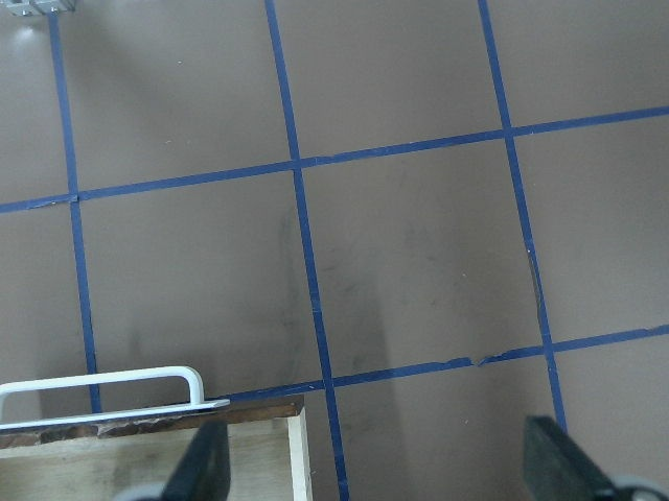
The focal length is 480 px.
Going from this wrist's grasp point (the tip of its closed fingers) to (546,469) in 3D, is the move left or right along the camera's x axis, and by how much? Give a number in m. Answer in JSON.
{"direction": "right", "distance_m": 0.045}

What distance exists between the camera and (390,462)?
50.8cm

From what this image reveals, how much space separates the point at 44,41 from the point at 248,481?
1.702 ft

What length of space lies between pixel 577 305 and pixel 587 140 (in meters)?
0.18

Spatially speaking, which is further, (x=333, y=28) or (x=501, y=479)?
(x=333, y=28)

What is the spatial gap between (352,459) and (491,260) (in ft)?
0.85

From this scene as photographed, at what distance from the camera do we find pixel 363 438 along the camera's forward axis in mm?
510

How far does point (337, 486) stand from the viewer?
0.51 m

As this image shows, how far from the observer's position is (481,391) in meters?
0.52

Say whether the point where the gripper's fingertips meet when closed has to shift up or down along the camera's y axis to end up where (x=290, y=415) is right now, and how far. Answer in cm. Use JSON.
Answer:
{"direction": "down", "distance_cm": 5.8}

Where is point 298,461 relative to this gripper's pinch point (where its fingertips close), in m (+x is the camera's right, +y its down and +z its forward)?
(-0.042, 0.101, 0.203)

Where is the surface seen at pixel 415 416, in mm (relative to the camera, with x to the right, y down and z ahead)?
(80, 180, 513)

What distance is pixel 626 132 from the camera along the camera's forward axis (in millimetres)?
541

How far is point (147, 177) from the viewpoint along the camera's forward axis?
53.0 cm

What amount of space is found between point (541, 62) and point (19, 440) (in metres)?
0.61

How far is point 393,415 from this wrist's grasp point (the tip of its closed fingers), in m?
0.38

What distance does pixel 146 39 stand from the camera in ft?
1.78

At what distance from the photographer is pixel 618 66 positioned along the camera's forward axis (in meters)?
0.55

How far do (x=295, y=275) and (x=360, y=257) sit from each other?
7.3 cm

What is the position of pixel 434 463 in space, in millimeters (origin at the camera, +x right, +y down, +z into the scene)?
(99, 229, 509)

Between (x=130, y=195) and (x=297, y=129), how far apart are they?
19.7 cm

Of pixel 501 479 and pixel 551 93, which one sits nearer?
pixel 501 479

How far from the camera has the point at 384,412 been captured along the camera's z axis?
1.682ft

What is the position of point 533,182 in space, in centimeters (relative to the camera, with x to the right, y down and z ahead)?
(21.4, -7.3, 53.5)
